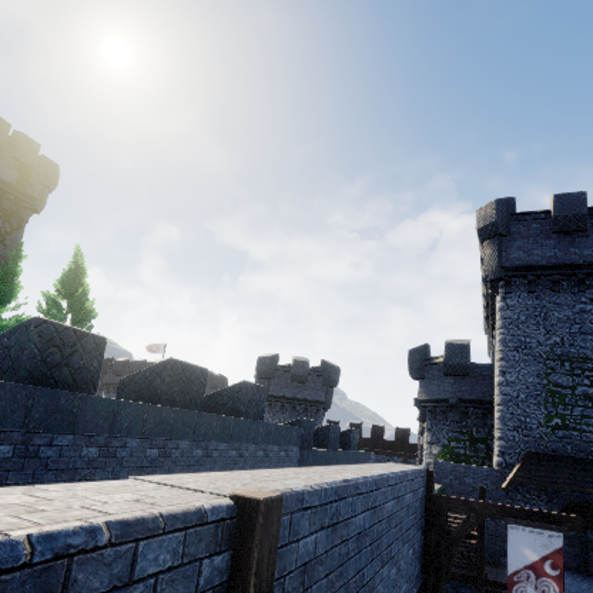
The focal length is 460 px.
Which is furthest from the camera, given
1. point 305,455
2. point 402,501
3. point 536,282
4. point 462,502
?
point 536,282

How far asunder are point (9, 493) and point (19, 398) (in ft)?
11.8

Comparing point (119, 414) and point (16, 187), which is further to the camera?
point (16, 187)

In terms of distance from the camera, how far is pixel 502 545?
1863 centimetres

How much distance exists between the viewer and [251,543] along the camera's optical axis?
2.75 m

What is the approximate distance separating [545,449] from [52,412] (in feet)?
65.8

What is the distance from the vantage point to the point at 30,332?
6.24 metres

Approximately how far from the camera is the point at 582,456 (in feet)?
61.4

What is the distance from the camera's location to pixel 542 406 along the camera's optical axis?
65.2 ft

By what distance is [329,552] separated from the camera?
4611 mm

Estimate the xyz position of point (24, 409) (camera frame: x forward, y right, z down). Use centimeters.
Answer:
(541, -328, 139)

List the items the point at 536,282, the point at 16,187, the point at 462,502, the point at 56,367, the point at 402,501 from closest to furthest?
the point at 56,367
the point at 402,501
the point at 462,502
the point at 536,282
the point at 16,187

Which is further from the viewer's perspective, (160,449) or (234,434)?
(234,434)

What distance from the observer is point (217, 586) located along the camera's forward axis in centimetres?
262

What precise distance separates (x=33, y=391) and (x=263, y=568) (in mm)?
4117

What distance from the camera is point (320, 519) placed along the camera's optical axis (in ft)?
14.3

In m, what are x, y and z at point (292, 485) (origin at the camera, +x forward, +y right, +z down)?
(4.01, -0.03, 1.72)

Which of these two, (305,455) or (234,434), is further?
(305,455)

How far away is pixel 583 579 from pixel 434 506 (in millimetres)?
16444

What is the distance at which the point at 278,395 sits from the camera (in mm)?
36924

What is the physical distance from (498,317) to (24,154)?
31.0 m

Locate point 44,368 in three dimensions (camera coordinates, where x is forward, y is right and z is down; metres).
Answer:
(6.37, -3.56, 1.04)

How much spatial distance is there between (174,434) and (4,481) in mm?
3069
